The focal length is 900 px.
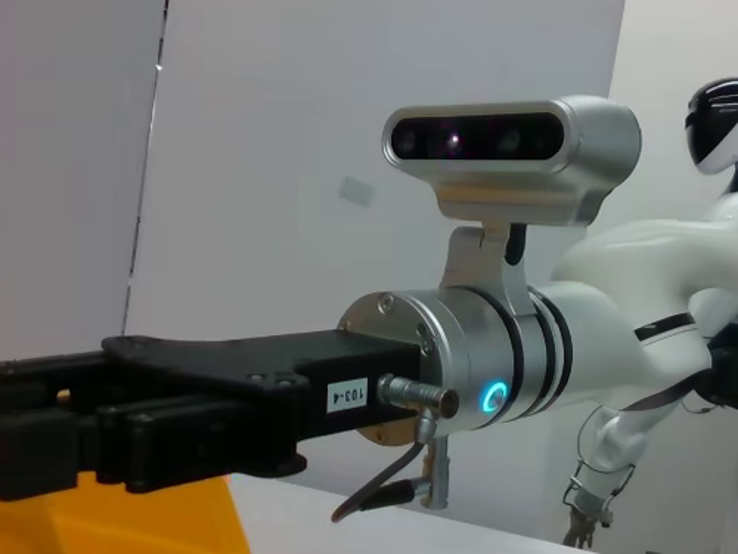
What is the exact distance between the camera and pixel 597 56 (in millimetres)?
760

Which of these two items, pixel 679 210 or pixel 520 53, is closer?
pixel 520 53

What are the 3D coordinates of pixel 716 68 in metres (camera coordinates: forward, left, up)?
(2.293, -0.879, 0.527)

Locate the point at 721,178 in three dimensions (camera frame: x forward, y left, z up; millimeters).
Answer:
(2368, -923, 259)

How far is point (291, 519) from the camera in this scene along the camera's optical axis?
697 mm

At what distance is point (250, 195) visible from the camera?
0.820 metres

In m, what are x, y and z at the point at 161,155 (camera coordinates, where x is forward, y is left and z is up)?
(0.834, 0.190, 0.111)

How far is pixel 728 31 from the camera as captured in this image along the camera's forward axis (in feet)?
7.398

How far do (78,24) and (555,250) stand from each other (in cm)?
45.7

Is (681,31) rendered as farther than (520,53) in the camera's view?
Yes

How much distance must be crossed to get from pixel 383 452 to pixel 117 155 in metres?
0.357

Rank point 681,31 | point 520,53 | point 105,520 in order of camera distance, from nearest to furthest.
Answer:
point 105,520 → point 520,53 → point 681,31

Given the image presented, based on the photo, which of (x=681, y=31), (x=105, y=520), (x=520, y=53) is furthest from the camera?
(x=681, y=31)

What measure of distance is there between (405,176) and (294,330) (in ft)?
0.560

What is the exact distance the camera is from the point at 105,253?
32.49 inches

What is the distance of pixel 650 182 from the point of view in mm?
2390

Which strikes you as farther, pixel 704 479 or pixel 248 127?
pixel 704 479

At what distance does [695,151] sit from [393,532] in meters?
1.523

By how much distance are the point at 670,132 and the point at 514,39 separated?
1734 mm

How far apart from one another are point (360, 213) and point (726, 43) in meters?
1.795

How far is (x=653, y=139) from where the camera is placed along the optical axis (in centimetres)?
238.1

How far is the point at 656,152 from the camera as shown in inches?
93.73

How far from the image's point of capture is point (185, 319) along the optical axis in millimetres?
836
